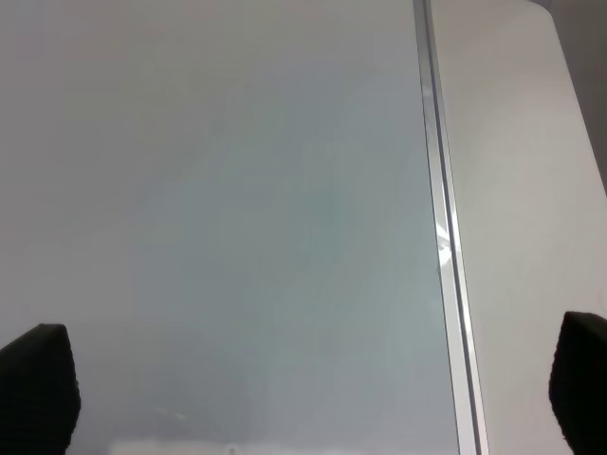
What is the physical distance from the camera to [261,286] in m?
0.41

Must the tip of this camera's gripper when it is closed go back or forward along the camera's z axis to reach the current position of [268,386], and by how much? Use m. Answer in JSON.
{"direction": "forward", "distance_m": 0.255}

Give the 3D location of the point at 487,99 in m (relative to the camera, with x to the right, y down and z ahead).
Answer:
(0.166, -0.118, 0.531)

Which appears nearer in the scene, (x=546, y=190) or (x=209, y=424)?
(x=209, y=424)

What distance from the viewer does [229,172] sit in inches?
18.13

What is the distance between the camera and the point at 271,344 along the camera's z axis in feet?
1.28

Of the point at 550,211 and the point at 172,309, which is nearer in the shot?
the point at 172,309

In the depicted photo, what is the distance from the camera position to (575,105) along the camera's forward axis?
536 millimetres

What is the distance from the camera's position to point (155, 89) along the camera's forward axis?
19.69 inches

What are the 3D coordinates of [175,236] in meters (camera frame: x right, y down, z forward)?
(-0.096, 0.006, 0.426)

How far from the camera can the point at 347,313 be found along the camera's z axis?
1.338 ft

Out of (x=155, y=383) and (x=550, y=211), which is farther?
(x=550, y=211)

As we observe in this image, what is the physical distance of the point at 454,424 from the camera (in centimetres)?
37.5

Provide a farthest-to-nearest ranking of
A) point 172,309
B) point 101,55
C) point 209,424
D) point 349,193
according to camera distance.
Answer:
1. point 101,55
2. point 349,193
3. point 172,309
4. point 209,424

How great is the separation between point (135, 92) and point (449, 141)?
27.2 cm

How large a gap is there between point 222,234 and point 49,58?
0.24 m

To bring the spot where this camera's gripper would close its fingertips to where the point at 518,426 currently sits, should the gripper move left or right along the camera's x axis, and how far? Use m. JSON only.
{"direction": "right", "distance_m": 0.135}

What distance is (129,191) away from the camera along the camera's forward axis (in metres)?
0.44

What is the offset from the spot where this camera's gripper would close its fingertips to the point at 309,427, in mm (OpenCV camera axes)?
(0, 95, 243)

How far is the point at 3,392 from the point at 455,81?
1.679 ft

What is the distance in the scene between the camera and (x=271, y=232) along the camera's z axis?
1.430ft

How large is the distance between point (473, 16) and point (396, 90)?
14.2cm

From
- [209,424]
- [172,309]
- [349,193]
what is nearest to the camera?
[209,424]

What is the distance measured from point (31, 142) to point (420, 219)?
31.1 cm

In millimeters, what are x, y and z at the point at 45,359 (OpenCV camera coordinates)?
(-46, 24, 104)

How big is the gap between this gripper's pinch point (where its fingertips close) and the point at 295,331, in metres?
0.28

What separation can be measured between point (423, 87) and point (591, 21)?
0.773 feet
